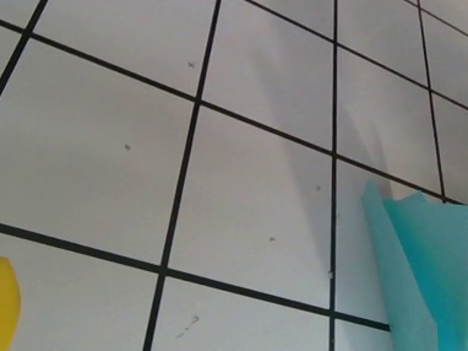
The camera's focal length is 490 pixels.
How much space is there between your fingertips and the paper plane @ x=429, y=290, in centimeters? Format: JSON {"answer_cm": 22}
